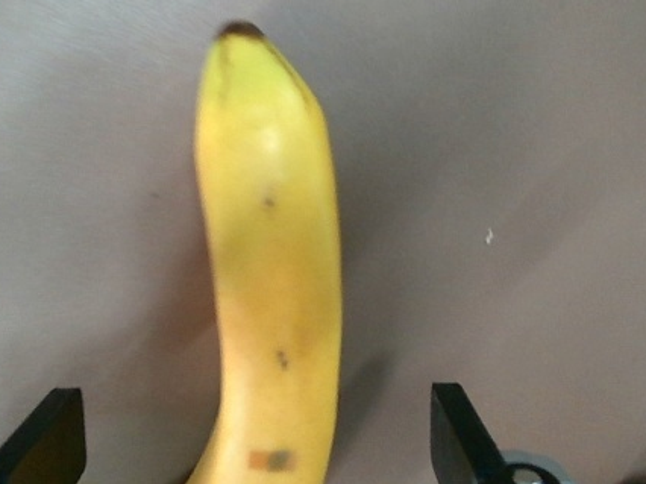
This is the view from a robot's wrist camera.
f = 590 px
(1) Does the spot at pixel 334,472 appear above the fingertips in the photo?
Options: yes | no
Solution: no
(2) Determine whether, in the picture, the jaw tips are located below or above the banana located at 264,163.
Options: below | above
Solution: below
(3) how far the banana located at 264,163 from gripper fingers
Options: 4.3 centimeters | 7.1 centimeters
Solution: 7.1 centimeters
